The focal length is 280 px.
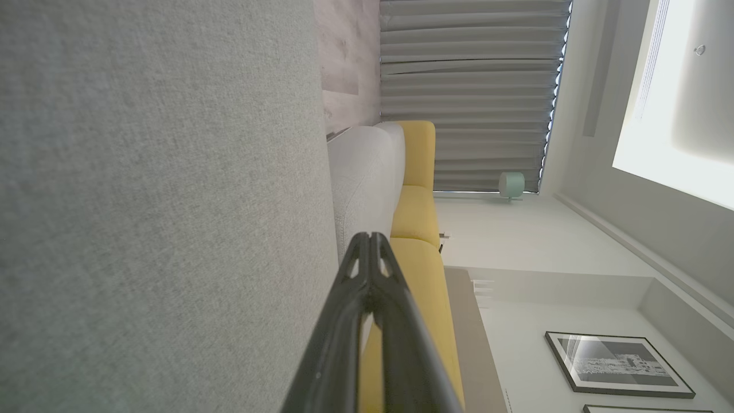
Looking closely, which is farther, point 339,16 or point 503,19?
point 503,19

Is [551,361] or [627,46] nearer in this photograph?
[551,361]

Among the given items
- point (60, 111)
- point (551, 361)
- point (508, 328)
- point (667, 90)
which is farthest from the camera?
point (667, 90)

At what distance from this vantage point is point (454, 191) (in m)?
3.773

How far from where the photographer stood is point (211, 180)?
14.5 cm

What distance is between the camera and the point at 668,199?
2007mm

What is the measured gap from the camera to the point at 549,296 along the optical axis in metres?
1.995

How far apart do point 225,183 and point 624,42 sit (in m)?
3.798

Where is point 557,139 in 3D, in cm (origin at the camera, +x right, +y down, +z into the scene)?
(229.4, -96.2, 332.0)

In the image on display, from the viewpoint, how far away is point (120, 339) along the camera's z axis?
0.102 metres

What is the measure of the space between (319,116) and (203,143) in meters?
0.206

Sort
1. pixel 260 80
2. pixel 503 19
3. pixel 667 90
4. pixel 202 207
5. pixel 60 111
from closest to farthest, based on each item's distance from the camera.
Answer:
pixel 60 111
pixel 202 207
pixel 260 80
pixel 667 90
pixel 503 19

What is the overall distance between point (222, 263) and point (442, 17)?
3817 millimetres

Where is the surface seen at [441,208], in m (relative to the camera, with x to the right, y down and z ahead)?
(0.848, -0.115, 3.185)

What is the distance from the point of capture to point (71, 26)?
83 mm

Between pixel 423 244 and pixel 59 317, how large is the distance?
170.2 centimetres

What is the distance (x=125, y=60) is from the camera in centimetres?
10.1

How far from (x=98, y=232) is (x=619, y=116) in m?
3.640

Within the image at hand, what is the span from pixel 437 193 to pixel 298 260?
3.654 meters

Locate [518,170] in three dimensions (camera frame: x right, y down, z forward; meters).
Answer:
(1.942, -0.623, 3.559)

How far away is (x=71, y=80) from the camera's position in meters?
0.084

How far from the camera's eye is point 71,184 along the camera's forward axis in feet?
0.282

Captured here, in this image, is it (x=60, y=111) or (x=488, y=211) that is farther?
(x=488, y=211)
